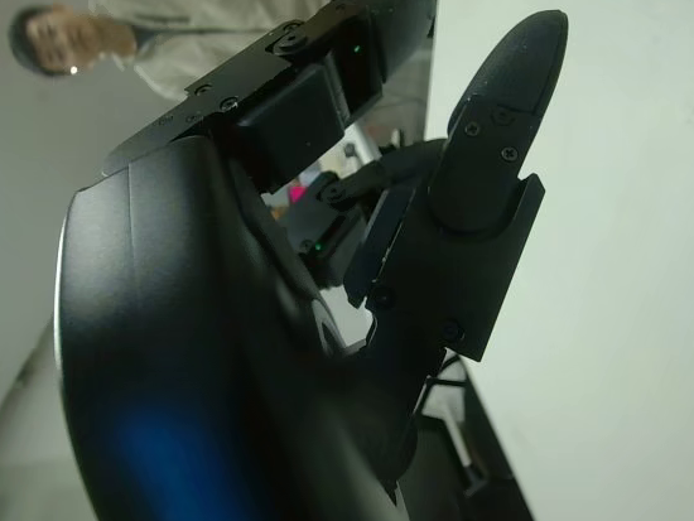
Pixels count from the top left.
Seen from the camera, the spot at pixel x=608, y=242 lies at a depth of 30.5 centimeters.
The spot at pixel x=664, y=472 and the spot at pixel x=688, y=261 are 16.3 centimeters apart.
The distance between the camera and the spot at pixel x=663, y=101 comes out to 23.1 centimeters.
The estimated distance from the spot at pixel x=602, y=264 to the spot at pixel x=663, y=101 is 13.6 centimeters.
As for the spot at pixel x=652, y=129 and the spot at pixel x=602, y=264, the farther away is the spot at pixel x=602, y=264.
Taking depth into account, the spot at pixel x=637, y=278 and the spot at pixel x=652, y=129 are 10.9 centimeters apart.
